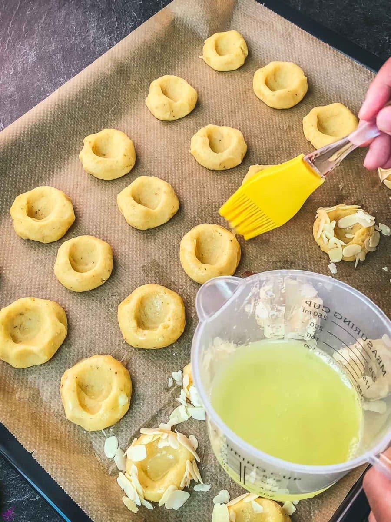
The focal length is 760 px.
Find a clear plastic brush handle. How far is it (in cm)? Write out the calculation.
Position in the image: (341, 148)
Edges: (311, 167), (376, 126)
Apparent span = sqrt((376 - 311)^2 + (167 - 126)^2) = 77 px
Actual span ≈ 4.9 cm
Depth = focal length * actual span / apparent span = 760 * 4.9 / 77 = 48.4 cm
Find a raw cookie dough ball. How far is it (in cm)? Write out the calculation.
Position in the image: (160, 461)
Edges: (143, 494), (175, 433)
Apparent span = sqrt((175 - 143)^2 + (494 - 433)^2) = 69 px
Actual span ≈ 4.3 cm
Depth = focal length * actual span / apparent span = 760 * 4.3 / 69 = 47.4 cm
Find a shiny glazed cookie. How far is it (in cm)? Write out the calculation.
Position in the image: (96, 392)
Edges: (78, 425), (114, 358)
Apparent span = sqrt((114 - 78)^2 + (425 - 358)^2) = 76 px
Actual span ≈ 4.8 cm
Depth = focal length * actual span / apparent span = 760 * 4.8 / 76 = 48.0 cm
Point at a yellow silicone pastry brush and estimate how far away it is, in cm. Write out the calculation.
Position in the image: (287, 185)
Edges: (231, 225), (375, 125)
Apparent span = sqrt((375 - 231)^2 + (225 - 125)^2) = 175 px
Actual span ≈ 11.6 cm
Depth = focal length * actual span / apparent span = 760 * 11.6 / 175 = 50.4 cm
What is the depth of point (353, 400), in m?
0.418
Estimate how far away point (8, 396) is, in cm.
48.9
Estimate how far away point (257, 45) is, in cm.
62.3
